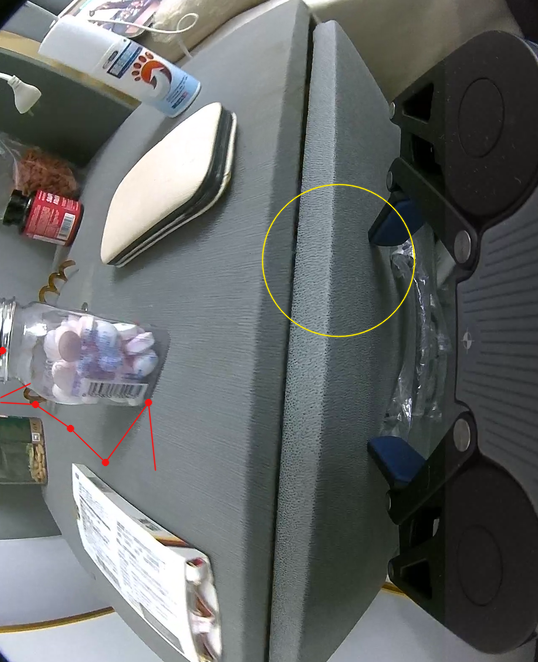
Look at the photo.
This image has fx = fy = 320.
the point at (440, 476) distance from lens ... 6cm.
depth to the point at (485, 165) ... 4cm.
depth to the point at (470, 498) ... 5cm.
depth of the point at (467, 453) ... 5cm.
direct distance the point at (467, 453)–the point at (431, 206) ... 6cm.
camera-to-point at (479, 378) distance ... 5cm.
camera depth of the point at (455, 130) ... 5cm.
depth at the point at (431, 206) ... 7cm.
